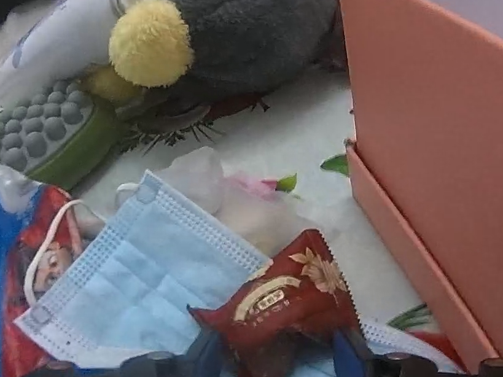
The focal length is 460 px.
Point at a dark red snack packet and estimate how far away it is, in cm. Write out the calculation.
Pixel: (299, 299)
Endpoints: (234, 356), (344, 279)
Size in the image = √((344 - 234)² + (356 - 279)²) = 134 px
True size ≈ 4.3 cm
Distance from the camera = focal length · true size / size in the image = 460 · 4.3 / 134 = 14.8 cm
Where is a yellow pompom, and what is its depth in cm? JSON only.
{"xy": [149, 38], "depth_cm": 22.4}
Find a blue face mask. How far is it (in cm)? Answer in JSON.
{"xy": [163, 257], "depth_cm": 19.3}
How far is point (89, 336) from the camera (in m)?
0.171
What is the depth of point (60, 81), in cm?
29.6
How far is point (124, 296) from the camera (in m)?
0.184
